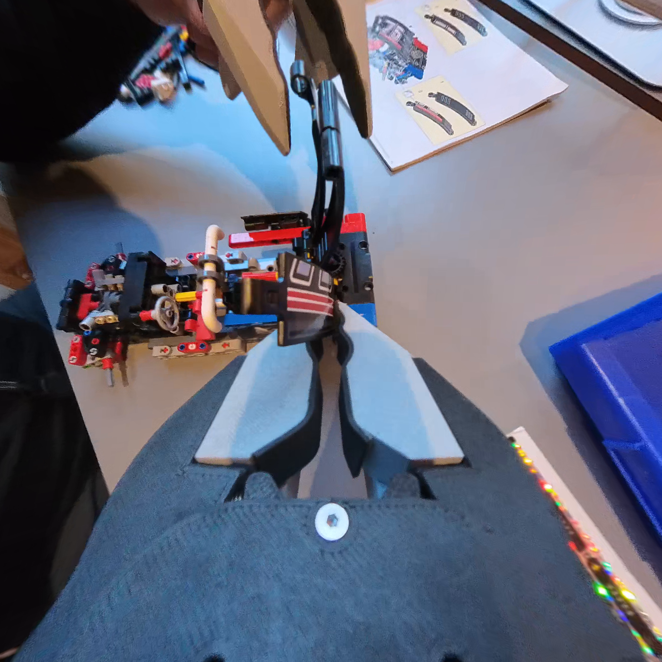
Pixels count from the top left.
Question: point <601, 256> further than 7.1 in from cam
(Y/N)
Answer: Y

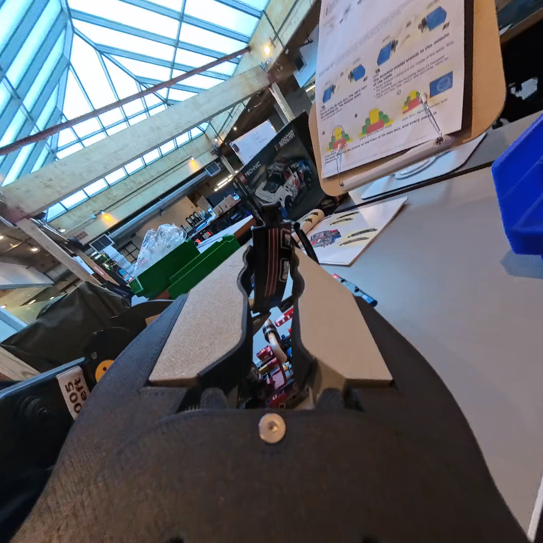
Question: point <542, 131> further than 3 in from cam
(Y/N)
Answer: Y

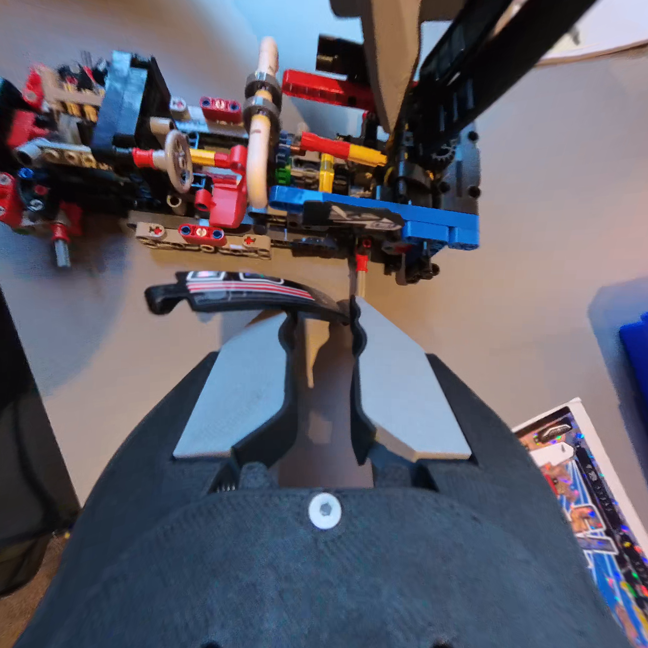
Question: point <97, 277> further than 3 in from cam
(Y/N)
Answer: Y

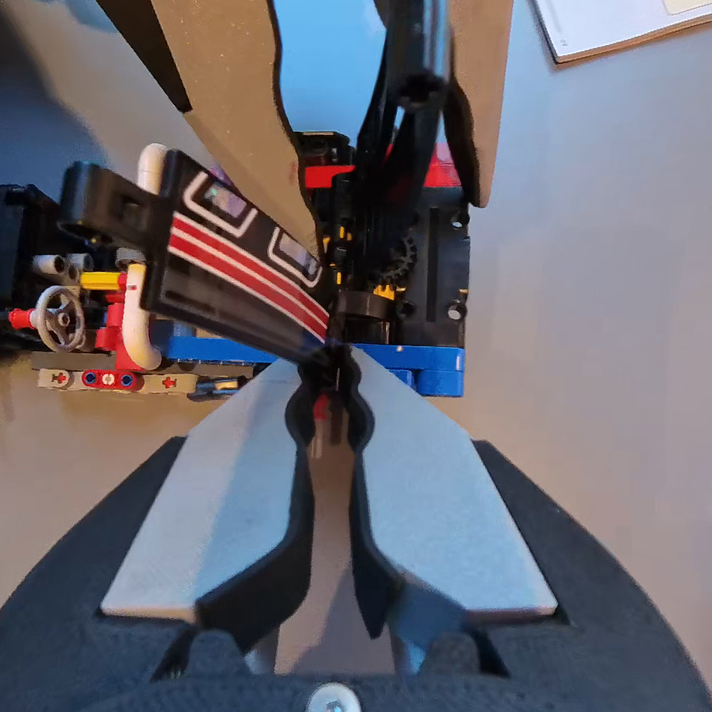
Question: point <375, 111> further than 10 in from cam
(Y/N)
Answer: N

